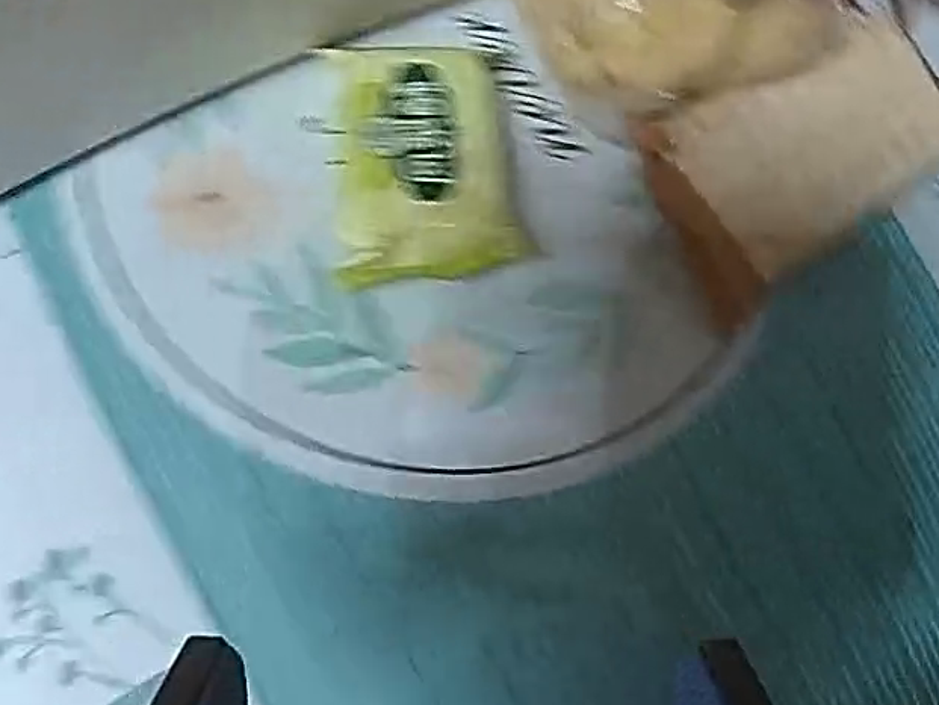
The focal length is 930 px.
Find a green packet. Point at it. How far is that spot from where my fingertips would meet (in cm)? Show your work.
Where the fingertips would meet: pixel (446, 665), depth ≈ 13.1 cm
Green packet: pixel (425, 201), depth ≈ 22.0 cm
Ahead = object depth − fingertip depth = 22.0 − 13.1 = 8.9 cm
Right of the fingertips ≈ -0.5 cm
Down from the fingertips ≈ -8.8 cm
Distance = √(ahead² + right² + down²) = √(8.9² + (-0.5)² + (-8.8)²) = 12.5 cm
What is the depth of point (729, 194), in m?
0.238
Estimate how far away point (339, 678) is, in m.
0.208
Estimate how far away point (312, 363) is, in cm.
22.2
